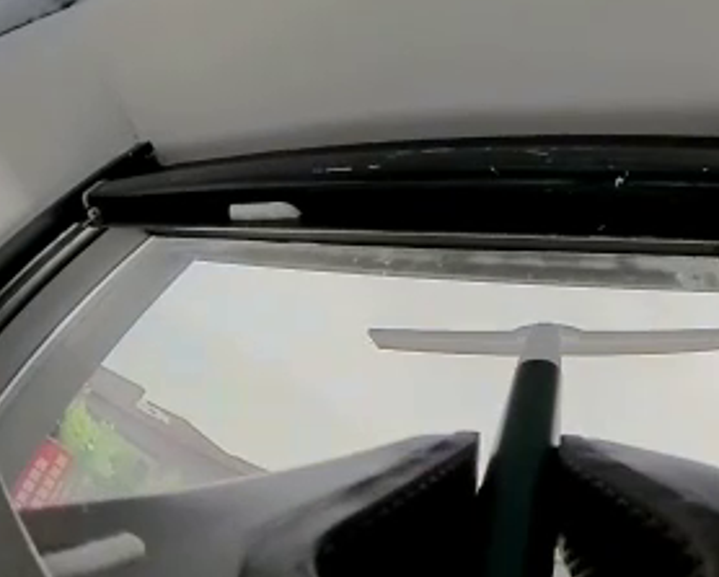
Q: Along the viewing direction, how far away is point (593, 42)?
[A] 0.05 metres [B] 0.24 metres [C] 0.08 metres [D] 0.14 metres
A: B
Q: Can you tell how far point (422, 37) is from the camera?
[A] 0.49 metres [B] 0.32 metres [C] 0.76 metres
A: B
Q: Identify whichever of point (513, 523) and point (671, 200) lies farther from the camera.
[A] point (513, 523) [B] point (671, 200)
A: B
Q: Is the distance from the camera to point (200, 185) smaller than the distance from the camera to point (293, 138)?
[A] No [B] Yes
A: B
Q: Give me the range from the camera to point (246, 73).
[A] 0.79 metres [B] 2.37 metres [C] 1.37 metres [D] 0.46 metres
A: D
Q: how far point (246, 73) from point (671, 200)
[A] 1.01 metres [B] 0.69 metres [C] 0.48 metres
A: C
